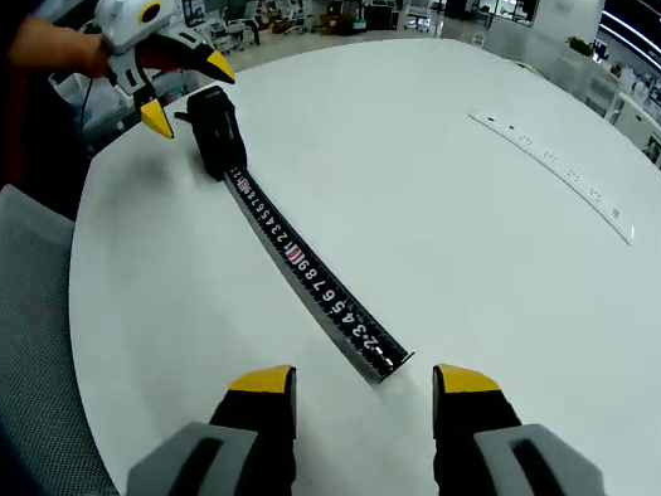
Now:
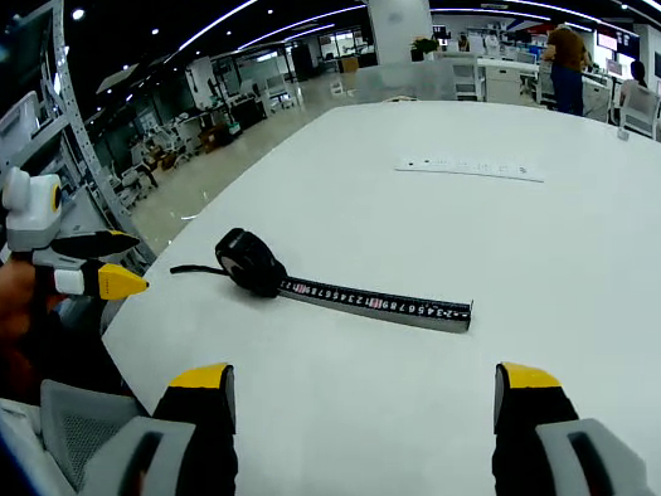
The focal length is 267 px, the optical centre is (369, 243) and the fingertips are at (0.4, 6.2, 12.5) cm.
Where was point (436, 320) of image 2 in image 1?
[345, 337]
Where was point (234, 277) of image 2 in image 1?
[197, 140]
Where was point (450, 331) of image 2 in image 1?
[356, 367]
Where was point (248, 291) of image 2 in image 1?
[202, 159]
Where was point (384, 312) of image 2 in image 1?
[293, 275]
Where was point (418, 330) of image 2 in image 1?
[318, 329]
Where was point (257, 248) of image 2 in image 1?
[223, 115]
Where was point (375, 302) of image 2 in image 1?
[295, 253]
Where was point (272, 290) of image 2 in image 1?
[218, 170]
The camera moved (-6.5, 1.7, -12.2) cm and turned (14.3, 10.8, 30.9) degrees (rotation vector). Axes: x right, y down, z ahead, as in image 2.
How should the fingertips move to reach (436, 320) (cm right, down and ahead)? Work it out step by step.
Match in image 1: (345, 337)
Lens distortion: small
With the camera's turn undone = (345, 337) rotated by (-14.3, -10.8, -30.9) degrees = (369, 434)
Shift in y = 434 - 320 = 114 px
Pixels from centre = 434 - 243 = 191 px
Depth = (focal length * move down - pixels from centre * move ahead) / shift = (267 * 1.7 - 191 * (-12.2)) / 114 = (453.9 - (-2330.2)) / 114 = 2784.1 / 114 = 24.4 cm
Right of the camera: about 6.5 cm
Down from the camera: about 7.4 cm
From the fingertips = (right, down, depth) - fingertips = (6.5, 7.4, 24.4) - (0.4, 6.2, 12.5) = (6.1, 1.2, 11.9) cm
Between the fingers? no
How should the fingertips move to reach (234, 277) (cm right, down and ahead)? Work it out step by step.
Match in image 1: (197, 140)
Lens distortion: too large to triangulate
Depth by eye: about 31.6 cm
Right of the camera: about -17.6 cm
Down from the camera: about 4.5 cm
From the fingertips = (right, down, depth) - fingertips = (-17.6, 4.5, 31.6) - (0.4, 6.2, 12.5) = (-18.0, -1.7, 19.1) cm
Between the fingers? no
